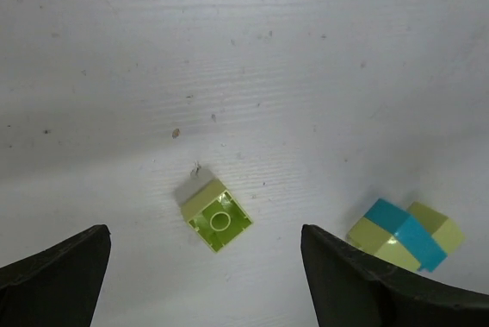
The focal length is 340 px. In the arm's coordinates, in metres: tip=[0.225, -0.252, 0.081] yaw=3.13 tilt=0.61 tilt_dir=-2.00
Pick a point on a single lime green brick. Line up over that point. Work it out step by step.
Single lime green brick: pixel (219, 214)
Spot straight below the gripper: (176, 186)
Offset right in the picture ≈ 0.023 m
Offset up in the picture ≈ -0.016 m
Picture right, in the arm's axes = (cos(yaw), sin(yaw)) = (cos(3.13), sin(3.13)) = (-1.000, 0.012)
Picture up, in the arm's axes = (-sin(yaw), cos(yaw)) = (-0.012, -1.000)
Move = offset right * picture right + offset up * picture up = 0.023 * (-1.000, 0.012) + (-0.016) * (-0.012, -1.000) = (-0.023, 0.016) m
New position = tip + move = (0.225, -0.252) + (-0.023, 0.016) = (0.202, -0.236) m
Distance to move = sqrt((-0.023)^2 + 0.016^2) = 0.028 m
Lined up before the move (within 0.02 m)? 0.028 >= 0.02, so no
